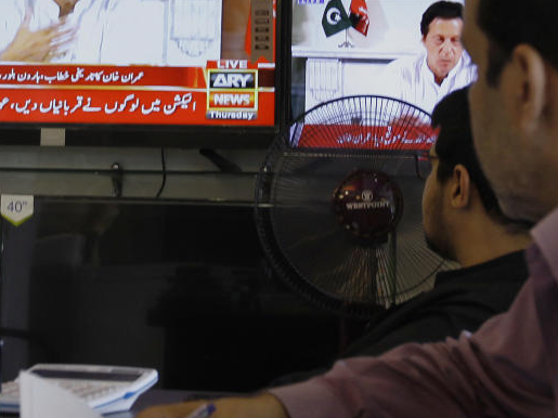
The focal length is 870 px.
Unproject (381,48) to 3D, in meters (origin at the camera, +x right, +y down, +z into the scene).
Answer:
(0.34, -0.53, 2.85)

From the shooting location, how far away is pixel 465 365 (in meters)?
1.00

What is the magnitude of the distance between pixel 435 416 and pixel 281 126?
1991mm

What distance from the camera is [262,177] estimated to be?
1.88 m

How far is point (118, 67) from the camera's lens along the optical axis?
291 cm

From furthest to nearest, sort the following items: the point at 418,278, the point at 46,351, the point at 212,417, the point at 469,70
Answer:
the point at 469,70
the point at 46,351
the point at 418,278
the point at 212,417

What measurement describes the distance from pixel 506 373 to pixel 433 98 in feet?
6.47

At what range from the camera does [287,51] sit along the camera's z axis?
9.42ft

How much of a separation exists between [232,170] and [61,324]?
1.02 meters

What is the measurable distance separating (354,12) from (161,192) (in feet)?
3.00

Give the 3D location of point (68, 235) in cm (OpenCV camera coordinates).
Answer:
(-53, 7, 224)

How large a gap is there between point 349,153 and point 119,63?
1.27m

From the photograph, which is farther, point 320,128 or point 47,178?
point 47,178

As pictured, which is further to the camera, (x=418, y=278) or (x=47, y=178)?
(x=47, y=178)

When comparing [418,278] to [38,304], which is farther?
[38,304]

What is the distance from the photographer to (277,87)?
2892 mm

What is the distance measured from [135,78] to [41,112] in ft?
1.09

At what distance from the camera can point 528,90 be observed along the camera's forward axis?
742mm

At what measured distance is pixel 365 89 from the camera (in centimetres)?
284

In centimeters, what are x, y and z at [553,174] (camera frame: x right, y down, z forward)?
(24, -3, 77)

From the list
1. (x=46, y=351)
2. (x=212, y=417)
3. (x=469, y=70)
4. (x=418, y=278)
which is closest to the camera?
(x=212, y=417)

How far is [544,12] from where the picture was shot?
0.71m

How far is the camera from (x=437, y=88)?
112 inches
